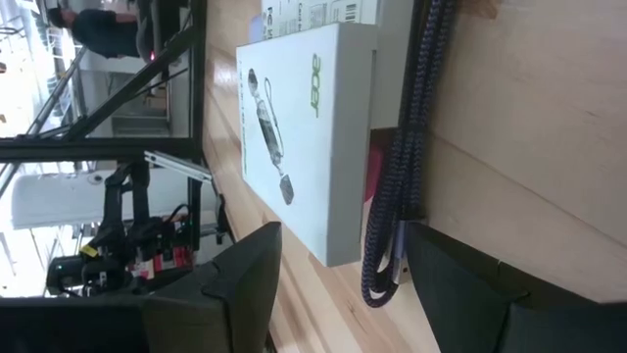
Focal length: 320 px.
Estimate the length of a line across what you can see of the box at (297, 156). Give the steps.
Real size ~ 7.9 cm
Edge pixels: (292, 231), (307, 31)
Apparent size = sqrt((307 - 292)**2 + (231 - 31)**2) = 201 px
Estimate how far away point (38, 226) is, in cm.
326.4
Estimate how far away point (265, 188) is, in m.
0.16
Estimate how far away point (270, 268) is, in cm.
8.8
